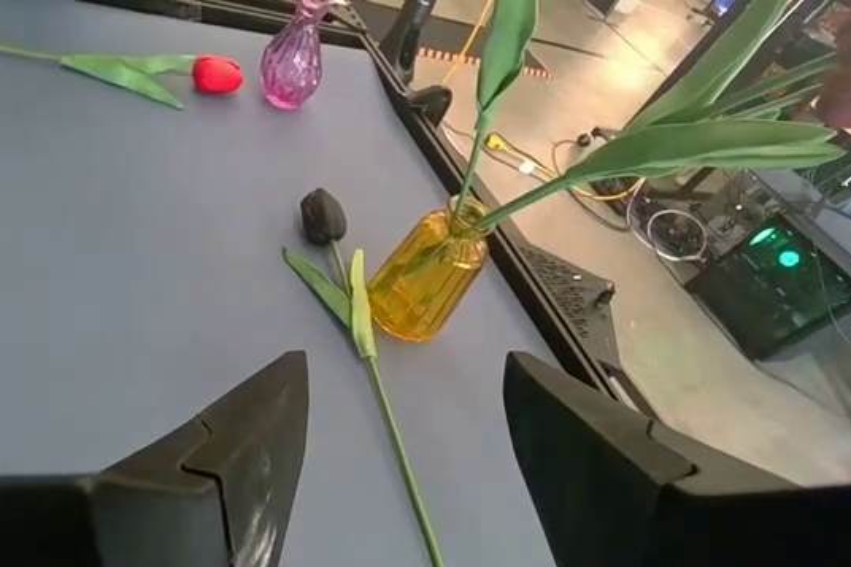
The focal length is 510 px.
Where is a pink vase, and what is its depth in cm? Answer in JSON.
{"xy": [294, 64], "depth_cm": 48.9}
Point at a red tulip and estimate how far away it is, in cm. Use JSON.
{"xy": [215, 72], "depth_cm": 47.9}
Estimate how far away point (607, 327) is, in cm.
100.9
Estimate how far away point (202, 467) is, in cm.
6.0
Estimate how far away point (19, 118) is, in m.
0.391
